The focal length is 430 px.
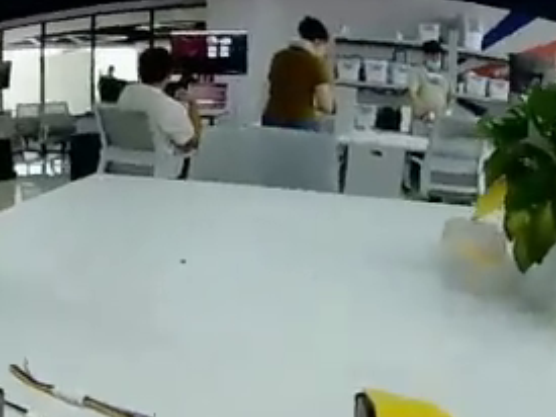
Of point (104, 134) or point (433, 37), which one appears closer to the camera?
point (104, 134)

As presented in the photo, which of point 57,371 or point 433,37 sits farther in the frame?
point 433,37

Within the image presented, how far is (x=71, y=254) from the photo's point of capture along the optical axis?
64.9cm

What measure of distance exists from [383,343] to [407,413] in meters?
0.41

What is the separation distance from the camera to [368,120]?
535.9cm

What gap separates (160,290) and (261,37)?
5459 millimetres

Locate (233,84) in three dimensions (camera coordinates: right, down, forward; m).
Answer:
(-0.354, -1.067, 3.563)

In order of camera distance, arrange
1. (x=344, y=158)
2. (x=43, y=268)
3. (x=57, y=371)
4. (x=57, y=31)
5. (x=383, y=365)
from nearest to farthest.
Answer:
(x=57, y=371) → (x=383, y=365) → (x=43, y=268) → (x=344, y=158) → (x=57, y=31)

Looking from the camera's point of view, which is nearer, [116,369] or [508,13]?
[116,369]

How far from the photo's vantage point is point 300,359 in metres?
0.44

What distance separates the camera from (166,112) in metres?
2.31

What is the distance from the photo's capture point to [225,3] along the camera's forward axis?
5374 millimetres

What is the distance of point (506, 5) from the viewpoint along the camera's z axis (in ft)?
16.95

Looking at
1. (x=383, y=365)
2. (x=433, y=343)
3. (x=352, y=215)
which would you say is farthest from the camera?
(x=352, y=215)

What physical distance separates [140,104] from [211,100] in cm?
125.2

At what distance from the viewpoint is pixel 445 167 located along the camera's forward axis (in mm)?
2850

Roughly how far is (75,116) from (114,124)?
324.3 cm

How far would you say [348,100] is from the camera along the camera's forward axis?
3.15m

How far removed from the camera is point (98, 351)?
0.40 metres

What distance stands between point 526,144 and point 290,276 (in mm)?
411

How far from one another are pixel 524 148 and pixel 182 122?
209.9 cm

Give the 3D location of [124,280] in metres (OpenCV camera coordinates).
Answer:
(-0.216, 0.104, 0.576)

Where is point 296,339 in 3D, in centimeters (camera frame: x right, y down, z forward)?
(2.5, 14.8, 47.8)
